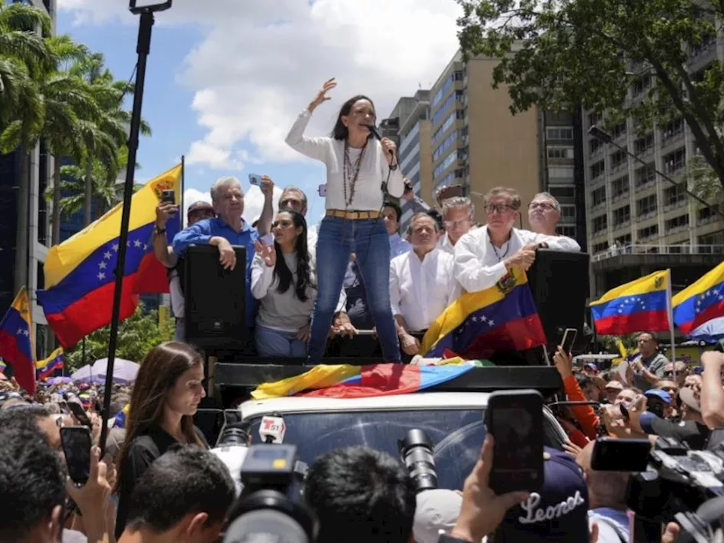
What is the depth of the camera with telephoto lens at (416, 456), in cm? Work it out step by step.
Edges: (412, 428), (423, 491)
Physical span ≈ 16.4 cm
Apparent span = √((423 - 412)² + (491 - 428)²) = 64 px
Focal length ≈ 1040 px
Depth = focal length × physical span / apparent span = 1040 × 16.4 / 64 = 266.5 cm
